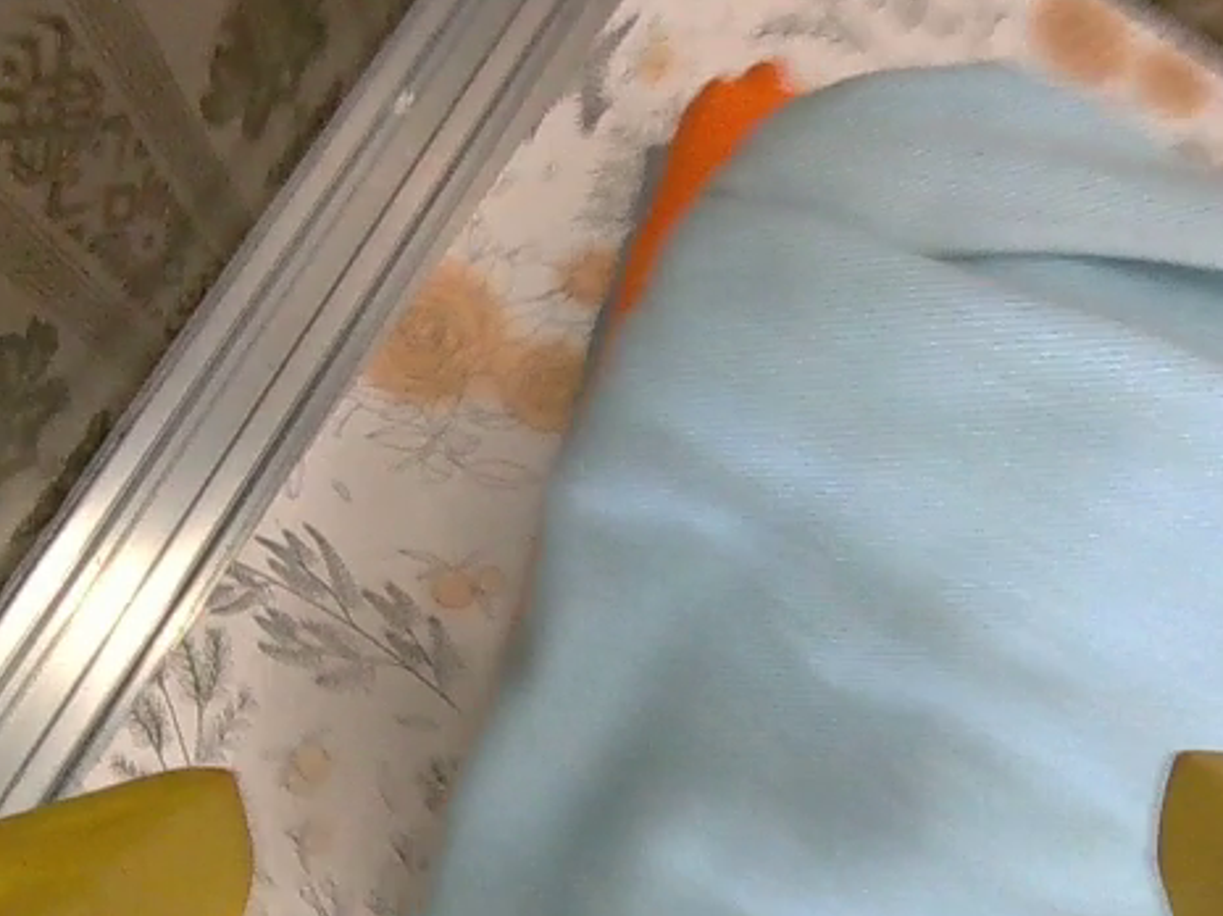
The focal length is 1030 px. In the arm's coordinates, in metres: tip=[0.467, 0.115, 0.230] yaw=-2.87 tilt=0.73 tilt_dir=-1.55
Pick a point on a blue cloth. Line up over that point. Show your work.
Blue cloth: at (984, 593)
Going straight down, the gripper lands at: (583, 757)
Gap right in the picture ≈ 0.065 m
Gap up in the picture ≈ 0.026 m
Picture right, in the arm's axes = (cos(yaw), sin(yaw)) = (cos(-2.87), sin(-2.87)) = (-0.963, -0.268)
Picture up, in the arm's axes = (-sin(yaw), cos(yaw)) = (0.268, -0.963)
Move = gap right * picture right + gap up * picture up = 0.065 * (-0.963, -0.268) + 0.026 * (0.268, -0.963) = (-0.056, -0.042) m
New position = tip + move = (0.467, 0.115) + (-0.056, -0.042) = (0.411, 0.073) m
Length of the move = sqrt((-0.056)^2 + (-0.042)^2) = 0.070 m
Lined up before moving (within 0.02 m)? 0.070 >= 0.02, so no
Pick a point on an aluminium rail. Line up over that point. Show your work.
Aluminium rail: at (222, 409)
Going straight down, the gripper lands at: (583, 757)
Gap right in the picture ≈ -0.101 m
Gap up in the picture ≈ 0.101 m
Picture right, in the arm's axes = (cos(yaw), sin(yaw)) = (cos(-2.87), sin(-2.87)) = (-0.963, -0.268)
Picture up, in the arm's axes = (-sin(yaw), cos(yaw)) = (0.268, -0.963)
Move = gap right * picture right + gap up * picture up = -0.101 * (-0.963, -0.268) + 0.101 * (0.268, -0.963) = (0.124, -0.070) m
New position = tip + move = (0.467, 0.115) + (0.124, -0.070) = (0.591, 0.045) m
Length of the move = sqrt(0.124^2 + (-0.070)^2) = 0.142 m
Lined up before moving (within 0.02 m)? 0.142 >= 0.02, so no
